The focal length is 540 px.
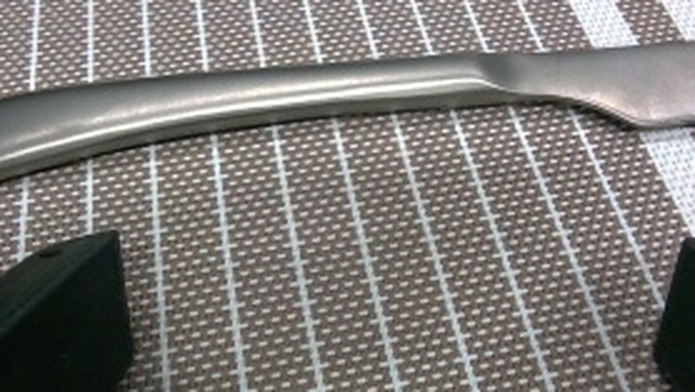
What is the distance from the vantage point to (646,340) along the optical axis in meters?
0.09

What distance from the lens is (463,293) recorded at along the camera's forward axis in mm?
97

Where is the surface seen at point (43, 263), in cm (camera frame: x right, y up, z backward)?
(-4.1, -0.9, -7.1)

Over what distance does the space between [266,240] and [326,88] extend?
0.113 ft

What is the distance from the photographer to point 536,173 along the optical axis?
11.0 cm

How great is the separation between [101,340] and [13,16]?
0.311 ft

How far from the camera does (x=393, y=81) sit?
0.11 m

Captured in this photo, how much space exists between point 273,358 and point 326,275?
1.7 cm

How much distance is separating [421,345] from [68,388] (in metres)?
0.06

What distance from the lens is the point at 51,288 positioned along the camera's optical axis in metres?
0.07

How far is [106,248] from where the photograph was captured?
0.249ft

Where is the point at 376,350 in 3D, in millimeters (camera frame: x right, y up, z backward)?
(5, -27, -92)

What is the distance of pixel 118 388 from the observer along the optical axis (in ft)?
0.29

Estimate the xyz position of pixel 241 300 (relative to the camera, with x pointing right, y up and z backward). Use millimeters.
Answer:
(-19, -19, -96)

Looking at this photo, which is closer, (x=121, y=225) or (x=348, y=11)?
(x=121, y=225)

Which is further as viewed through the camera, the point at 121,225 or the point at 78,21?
the point at 78,21

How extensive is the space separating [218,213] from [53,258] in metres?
0.04

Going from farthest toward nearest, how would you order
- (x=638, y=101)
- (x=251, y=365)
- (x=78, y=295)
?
(x=638, y=101) > (x=251, y=365) > (x=78, y=295)

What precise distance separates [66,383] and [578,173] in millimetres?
98

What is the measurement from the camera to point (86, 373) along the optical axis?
0.07m

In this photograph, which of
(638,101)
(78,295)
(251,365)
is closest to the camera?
(78,295)

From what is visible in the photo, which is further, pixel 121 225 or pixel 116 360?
pixel 121 225

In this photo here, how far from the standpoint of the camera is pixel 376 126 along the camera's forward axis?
0.12m
